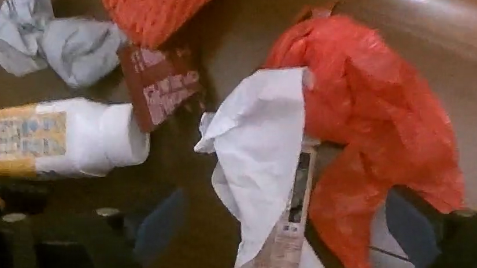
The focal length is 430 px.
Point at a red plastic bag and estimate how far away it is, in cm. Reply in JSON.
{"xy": [366, 99], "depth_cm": 22.3}
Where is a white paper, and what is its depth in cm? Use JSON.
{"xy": [254, 133], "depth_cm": 21.2}
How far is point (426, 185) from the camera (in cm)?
23.3
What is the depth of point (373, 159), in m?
0.238
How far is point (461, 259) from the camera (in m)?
0.072
